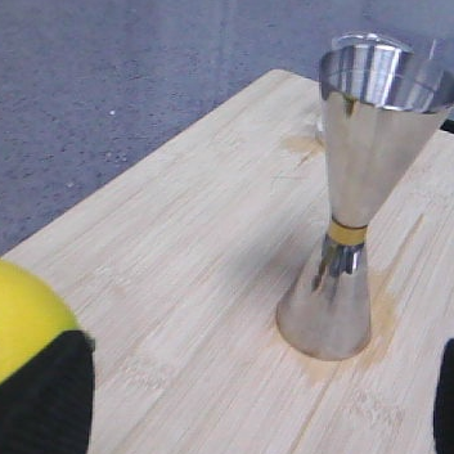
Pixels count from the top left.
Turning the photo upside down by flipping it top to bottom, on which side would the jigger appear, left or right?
right
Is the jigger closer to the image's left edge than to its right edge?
no
